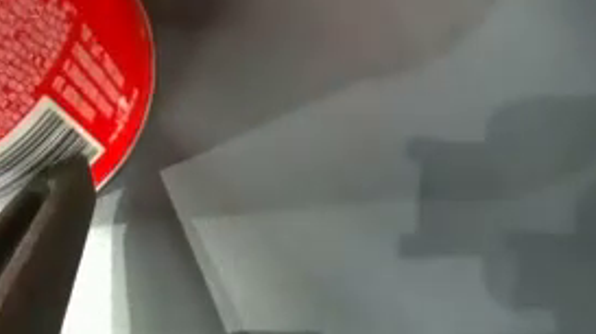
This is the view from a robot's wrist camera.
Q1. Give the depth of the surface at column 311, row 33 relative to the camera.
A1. 15.3 cm, roughly.

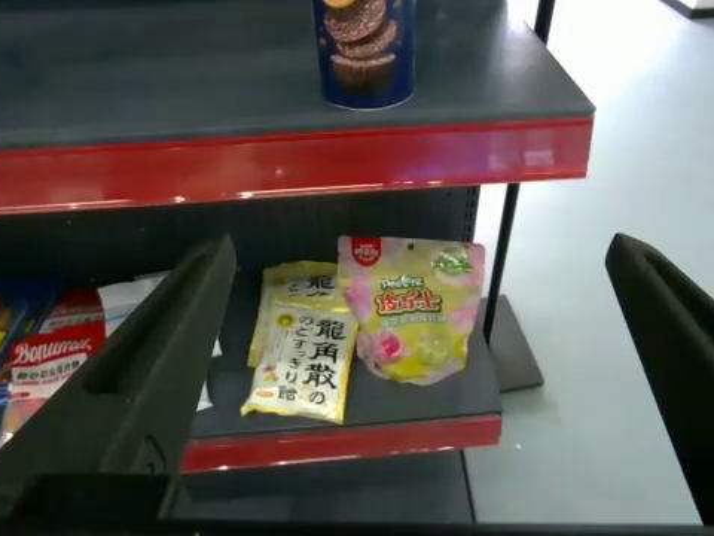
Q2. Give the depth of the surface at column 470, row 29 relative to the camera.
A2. 42.8 cm, roughly.

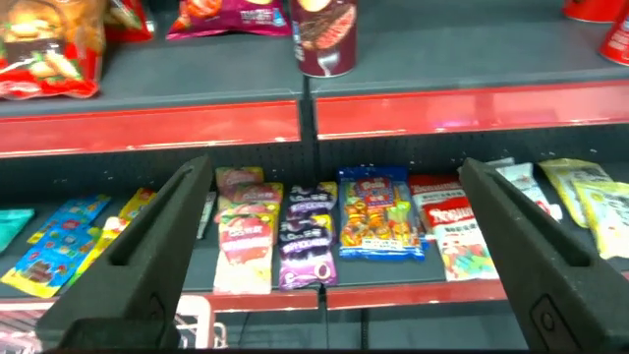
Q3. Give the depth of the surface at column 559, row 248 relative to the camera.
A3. 8.9 cm, roughly.

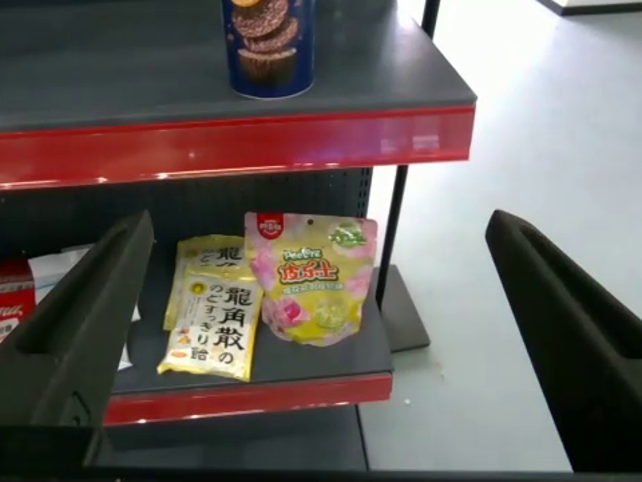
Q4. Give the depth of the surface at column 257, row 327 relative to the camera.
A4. 68.3 cm, roughly.

